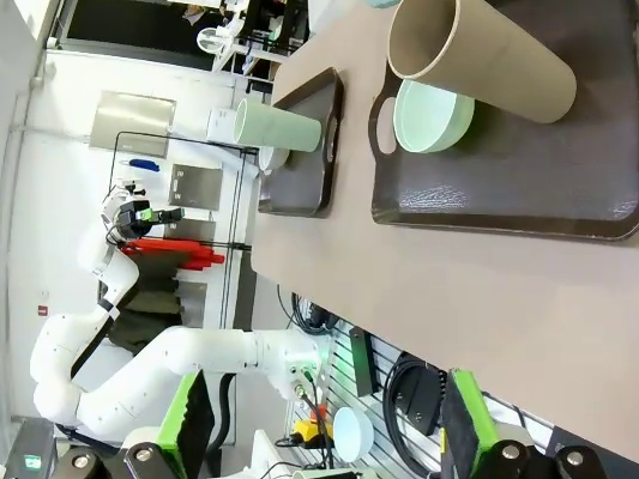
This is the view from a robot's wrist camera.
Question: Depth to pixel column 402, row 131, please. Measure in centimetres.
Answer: 49.5cm.

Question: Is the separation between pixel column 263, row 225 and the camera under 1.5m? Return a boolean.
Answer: True

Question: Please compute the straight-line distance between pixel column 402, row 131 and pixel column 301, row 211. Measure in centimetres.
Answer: 39.5cm.

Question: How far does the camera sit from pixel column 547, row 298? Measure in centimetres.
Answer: 35.0cm.

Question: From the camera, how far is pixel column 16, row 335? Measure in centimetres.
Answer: 327.7cm.

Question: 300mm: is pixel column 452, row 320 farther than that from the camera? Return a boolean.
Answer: True

